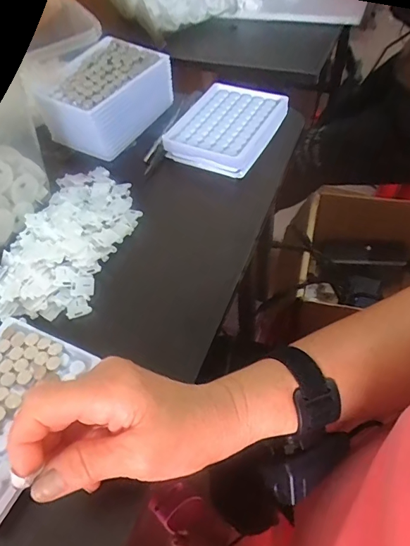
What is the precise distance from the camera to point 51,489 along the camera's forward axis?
0.228 metres

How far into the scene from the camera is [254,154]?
17.06 inches

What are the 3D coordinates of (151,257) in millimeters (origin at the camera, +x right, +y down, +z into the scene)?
(-71, -20, 556)

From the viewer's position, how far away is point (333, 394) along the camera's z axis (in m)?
0.290

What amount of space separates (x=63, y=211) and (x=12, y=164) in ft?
0.237

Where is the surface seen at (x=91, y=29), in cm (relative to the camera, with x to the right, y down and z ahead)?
(-14.2, -30.5, 51.7)

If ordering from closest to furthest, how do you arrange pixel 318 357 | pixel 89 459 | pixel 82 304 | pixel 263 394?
pixel 89 459, pixel 263 394, pixel 318 357, pixel 82 304

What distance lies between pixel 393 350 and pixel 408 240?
1.373 feet

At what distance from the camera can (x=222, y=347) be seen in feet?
2.073

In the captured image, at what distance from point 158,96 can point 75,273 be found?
0.249m

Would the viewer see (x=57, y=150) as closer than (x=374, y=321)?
No

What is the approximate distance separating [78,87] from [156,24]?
25.0 centimetres

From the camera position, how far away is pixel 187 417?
23.9 centimetres

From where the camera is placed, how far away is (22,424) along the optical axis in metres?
0.220

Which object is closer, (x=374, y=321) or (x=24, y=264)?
(x=374, y=321)

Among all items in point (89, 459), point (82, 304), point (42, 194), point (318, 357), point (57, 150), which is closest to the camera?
point (89, 459)

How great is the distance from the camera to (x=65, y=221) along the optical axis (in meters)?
0.405

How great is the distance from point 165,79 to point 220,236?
19.5 cm

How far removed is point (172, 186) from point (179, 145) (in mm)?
59

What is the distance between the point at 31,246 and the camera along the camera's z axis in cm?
39.3

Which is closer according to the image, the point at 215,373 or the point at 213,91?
the point at 213,91

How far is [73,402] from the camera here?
0.728ft

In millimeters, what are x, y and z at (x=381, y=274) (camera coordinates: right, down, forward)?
(289, 2, 679)
